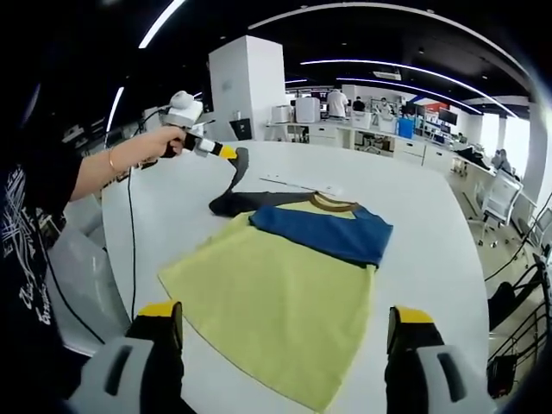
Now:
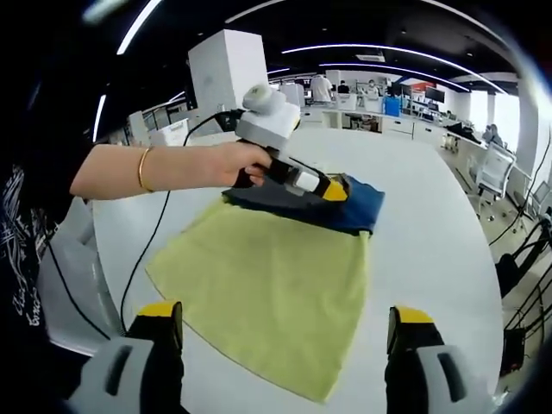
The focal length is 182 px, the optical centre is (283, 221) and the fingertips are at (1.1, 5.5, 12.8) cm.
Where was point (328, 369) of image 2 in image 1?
[329, 384]
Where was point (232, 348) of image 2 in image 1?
[246, 362]
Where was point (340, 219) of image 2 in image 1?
[349, 251]
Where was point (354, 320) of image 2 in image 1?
[356, 344]
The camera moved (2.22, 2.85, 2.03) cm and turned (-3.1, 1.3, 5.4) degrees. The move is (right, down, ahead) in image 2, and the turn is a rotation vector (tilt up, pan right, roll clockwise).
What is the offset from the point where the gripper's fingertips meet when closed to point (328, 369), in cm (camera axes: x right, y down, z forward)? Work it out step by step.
Same point in image 1: (329, 384)
Lens distortion: too large to triangulate
Depth by eye ≈ 13.3 cm
Right of the camera ≈ 4.4 cm
Down from the camera ≈ 14.6 cm
Offset = (right, down, depth) - fingertips = (4.4, 14.6, 13.3) - (1.1, 5.5, 12.8) = (3.3, 9.1, 0.5) cm
Is that point where the fingertips would close? no
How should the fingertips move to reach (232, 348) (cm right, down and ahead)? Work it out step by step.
Same point in image 1: (246, 362)
Lens distortion: too large to triangulate
Depth by eye ≈ 16.1 cm
Right of the camera ≈ -5.7 cm
Down from the camera ≈ 14.0 cm
Offset = (right, down, depth) - fingertips = (-5.7, 14.0, 16.1) - (1.1, 5.5, 12.8) = (-6.8, 8.5, 3.3) cm
Is that point where the fingertips would close? no
